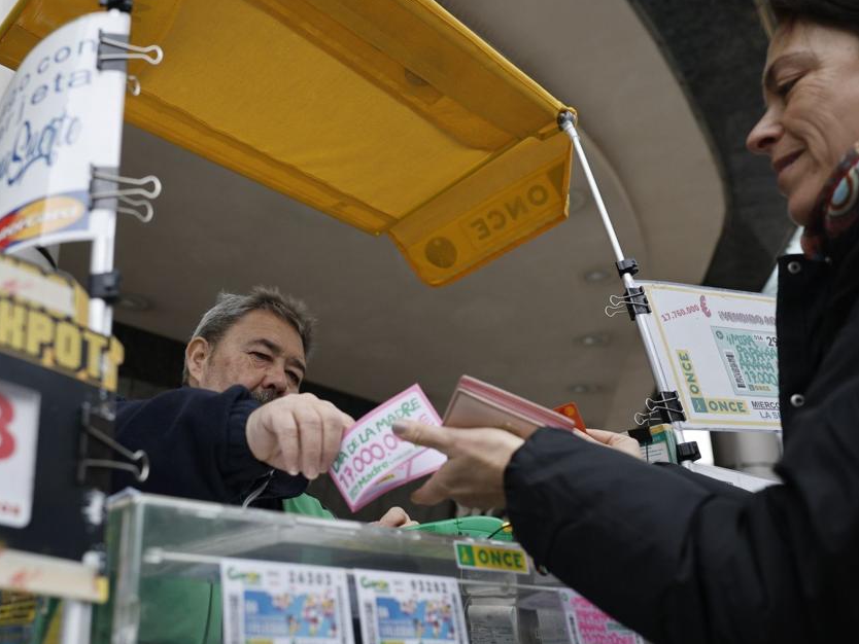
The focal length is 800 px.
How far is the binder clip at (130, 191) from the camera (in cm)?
103.7
